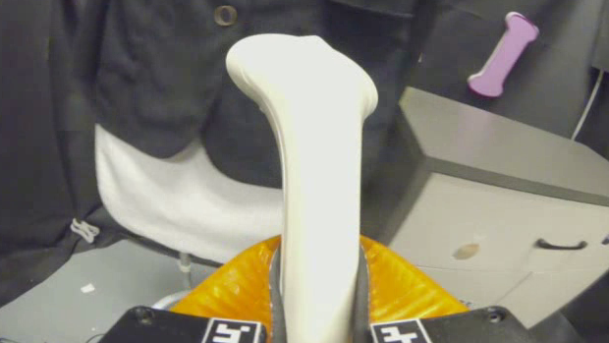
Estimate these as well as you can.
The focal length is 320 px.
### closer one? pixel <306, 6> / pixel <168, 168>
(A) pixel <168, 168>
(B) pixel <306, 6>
B

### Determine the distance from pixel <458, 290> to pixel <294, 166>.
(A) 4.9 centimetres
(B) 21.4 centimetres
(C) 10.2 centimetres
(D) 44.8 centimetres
D

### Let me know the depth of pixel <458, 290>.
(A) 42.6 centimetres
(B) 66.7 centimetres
A

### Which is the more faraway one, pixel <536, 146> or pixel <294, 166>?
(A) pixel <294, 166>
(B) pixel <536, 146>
B

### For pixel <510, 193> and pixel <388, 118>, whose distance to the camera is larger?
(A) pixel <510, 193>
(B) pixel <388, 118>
B

